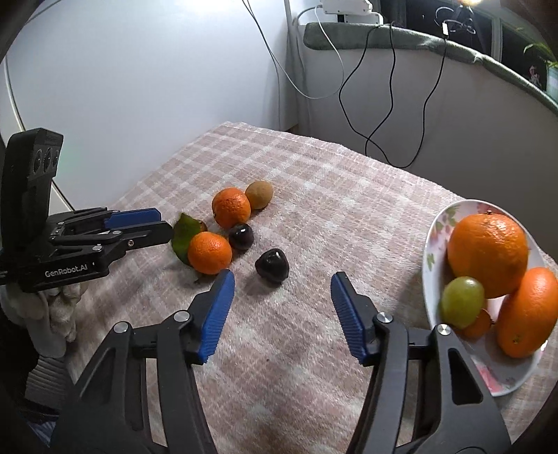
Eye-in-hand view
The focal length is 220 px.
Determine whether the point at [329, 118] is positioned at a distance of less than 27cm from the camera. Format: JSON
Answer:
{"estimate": false}
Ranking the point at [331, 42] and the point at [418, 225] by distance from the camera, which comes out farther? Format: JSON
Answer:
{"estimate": "point at [331, 42]"}
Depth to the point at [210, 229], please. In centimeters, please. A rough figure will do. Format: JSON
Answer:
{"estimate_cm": 21}
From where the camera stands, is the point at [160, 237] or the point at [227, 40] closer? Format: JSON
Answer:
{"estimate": "point at [160, 237]"}
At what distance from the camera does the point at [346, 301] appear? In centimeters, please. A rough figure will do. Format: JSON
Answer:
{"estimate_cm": 9}
